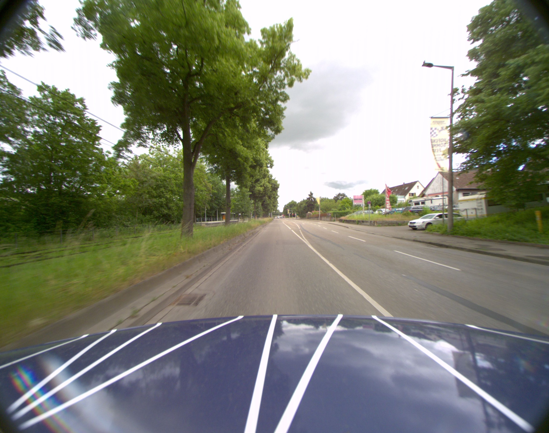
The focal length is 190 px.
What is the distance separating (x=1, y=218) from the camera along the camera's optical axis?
42.0 feet

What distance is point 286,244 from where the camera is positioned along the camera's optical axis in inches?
440

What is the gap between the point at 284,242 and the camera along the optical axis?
481 inches

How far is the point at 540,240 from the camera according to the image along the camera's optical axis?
8.61 m

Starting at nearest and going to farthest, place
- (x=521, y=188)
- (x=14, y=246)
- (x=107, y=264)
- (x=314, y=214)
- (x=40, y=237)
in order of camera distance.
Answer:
(x=107, y=264), (x=521, y=188), (x=14, y=246), (x=40, y=237), (x=314, y=214)

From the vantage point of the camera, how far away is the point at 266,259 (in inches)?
302

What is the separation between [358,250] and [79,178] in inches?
861

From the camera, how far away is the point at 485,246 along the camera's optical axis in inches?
356

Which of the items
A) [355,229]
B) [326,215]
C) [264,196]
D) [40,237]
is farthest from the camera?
[326,215]

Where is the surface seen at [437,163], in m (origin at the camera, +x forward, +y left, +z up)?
(13.36, -11.19, 3.81)

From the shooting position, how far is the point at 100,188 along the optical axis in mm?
22063

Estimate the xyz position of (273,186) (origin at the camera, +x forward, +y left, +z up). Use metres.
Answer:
(33.95, 0.40, 5.64)

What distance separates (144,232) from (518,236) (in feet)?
105

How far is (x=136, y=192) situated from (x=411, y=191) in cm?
7959

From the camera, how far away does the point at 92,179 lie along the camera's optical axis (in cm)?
1863

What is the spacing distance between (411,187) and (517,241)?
71986mm

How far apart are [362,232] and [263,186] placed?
17.7 meters

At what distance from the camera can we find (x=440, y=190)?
35.3 metres

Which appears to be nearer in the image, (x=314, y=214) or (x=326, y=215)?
(x=326, y=215)

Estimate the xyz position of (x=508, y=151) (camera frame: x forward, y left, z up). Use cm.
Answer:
(1096, -1326, 383)

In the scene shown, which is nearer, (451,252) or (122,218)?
(451,252)

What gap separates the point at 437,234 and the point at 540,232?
4.57m

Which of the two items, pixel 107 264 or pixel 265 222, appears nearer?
pixel 107 264
